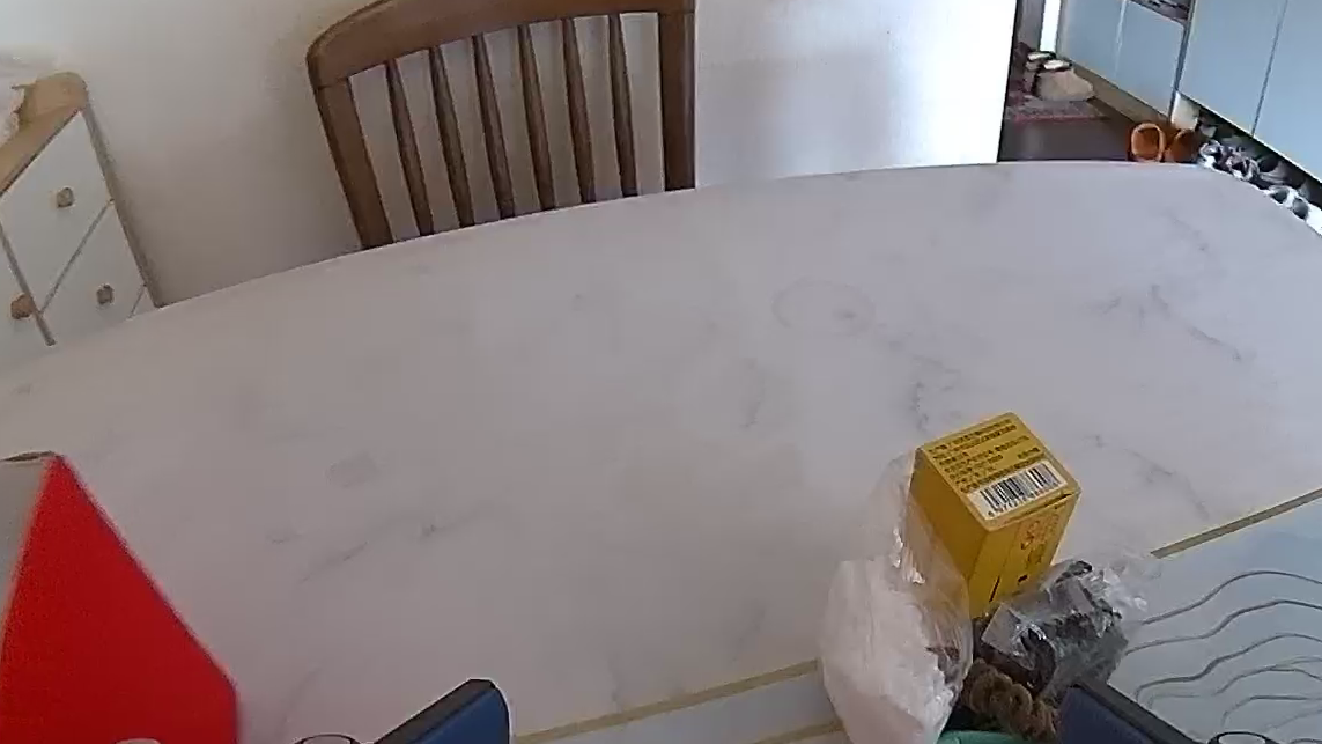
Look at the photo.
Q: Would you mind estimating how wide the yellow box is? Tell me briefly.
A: 37 mm
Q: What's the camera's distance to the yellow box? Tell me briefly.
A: 206 mm.
